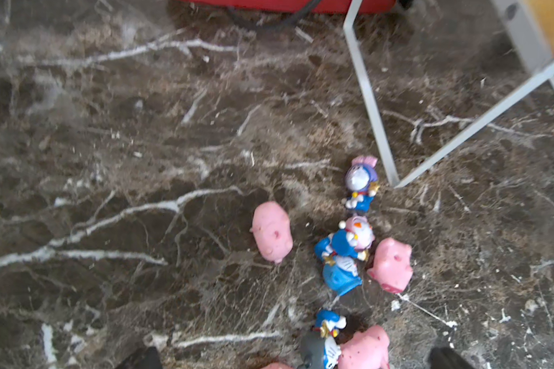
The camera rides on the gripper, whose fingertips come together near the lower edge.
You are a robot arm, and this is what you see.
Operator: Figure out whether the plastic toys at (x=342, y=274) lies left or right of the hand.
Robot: Right, I think.
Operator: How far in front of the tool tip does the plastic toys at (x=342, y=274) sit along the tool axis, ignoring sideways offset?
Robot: The plastic toys at (x=342, y=274): 4.6 in.
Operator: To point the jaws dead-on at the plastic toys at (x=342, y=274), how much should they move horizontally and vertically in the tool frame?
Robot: Move 1.6 in right and 2.5 in down.
